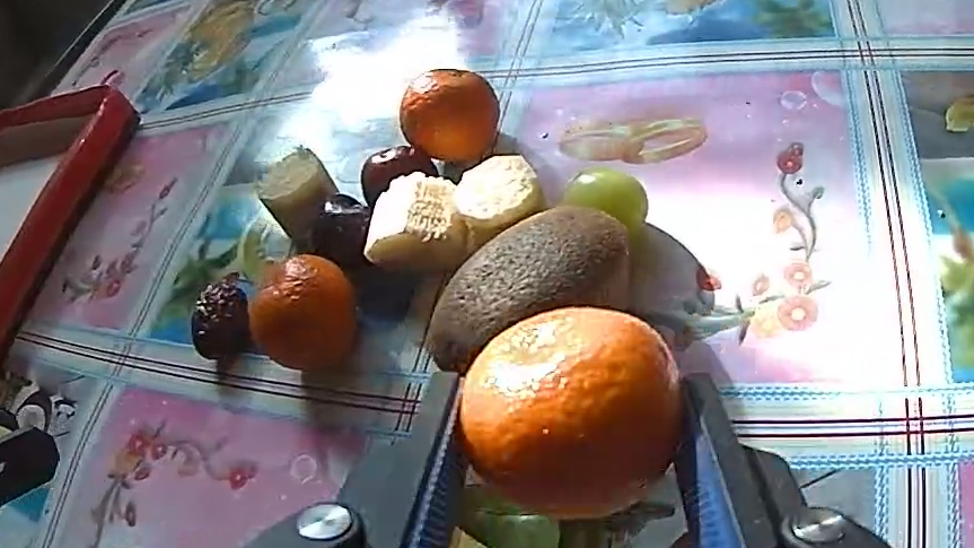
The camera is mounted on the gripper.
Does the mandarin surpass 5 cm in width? No.
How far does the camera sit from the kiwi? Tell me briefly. About 17.1 cm from the camera.
